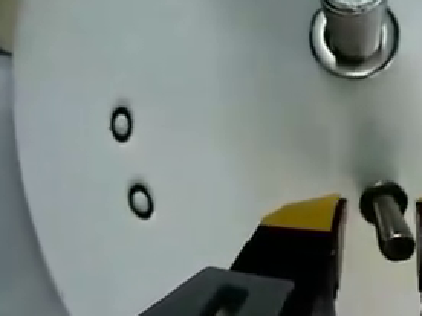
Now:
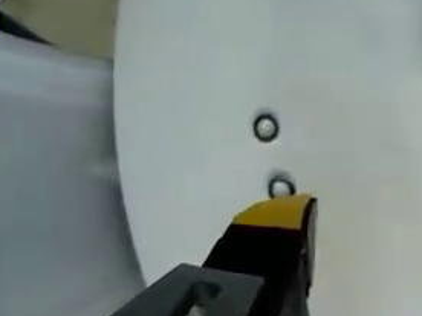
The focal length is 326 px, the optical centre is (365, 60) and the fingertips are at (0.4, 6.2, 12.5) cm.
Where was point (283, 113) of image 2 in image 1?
[140, 107]
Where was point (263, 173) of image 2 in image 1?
[124, 179]
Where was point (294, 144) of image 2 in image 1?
[149, 144]
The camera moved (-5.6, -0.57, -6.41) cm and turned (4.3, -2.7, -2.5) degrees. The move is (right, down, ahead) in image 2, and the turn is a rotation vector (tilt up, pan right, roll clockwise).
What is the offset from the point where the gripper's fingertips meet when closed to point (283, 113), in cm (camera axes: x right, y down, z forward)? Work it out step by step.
In image 1: (140, 107)
Lens distortion: too large to triangulate
Estimated depth ≈ 20.2 cm
Right of the camera ≈ -5.3 cm
Down from the camera ≈ 3.4 cm
From the fingertips = (right, down, depth) - fingertips = (-5.3, 3.4, 20.2) - (0.4, 6.2, 12.5) = (-5.7, -2.8, 7.7) cm
If I closed now, would that point be between the fingertips? no
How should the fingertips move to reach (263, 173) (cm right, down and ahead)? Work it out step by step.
In image 1: (124, 179)
Lens distortion: too large to triangulate
Estimated depth ≈ 19.1 cm
Right of the camera ≈ -6.5 cm
Down from the camera ≈ 7.2 cm
From the fingertips = (right, down, depth) - fingertips = (-6.5, 7.2, 19.1) - (0.4, 6.2, 12.5) = (-6.9, 1.0, 6.6) cm
If I closed now, would that point be between the fingertips? no
